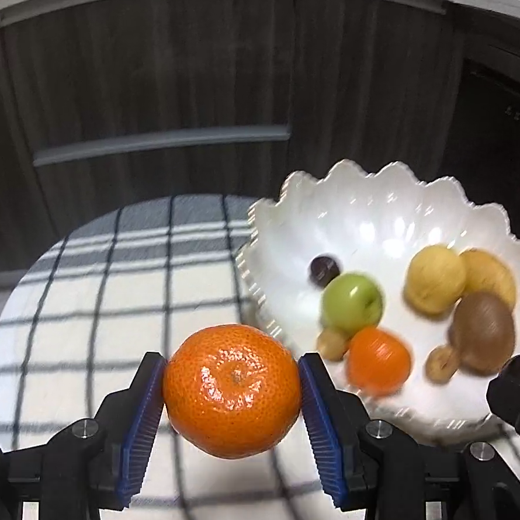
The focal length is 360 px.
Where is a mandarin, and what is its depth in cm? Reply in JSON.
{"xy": [232, 390], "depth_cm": 9.9}
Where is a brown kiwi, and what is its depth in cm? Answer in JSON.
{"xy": [484, 331], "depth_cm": 21.7}
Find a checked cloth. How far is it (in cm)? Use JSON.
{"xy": [95, 294], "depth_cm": 32.1}
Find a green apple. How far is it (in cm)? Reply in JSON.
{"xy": [352, 302], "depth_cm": 24.3}
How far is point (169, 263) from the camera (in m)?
0.350
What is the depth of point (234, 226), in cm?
39.3
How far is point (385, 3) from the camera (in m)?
0.540
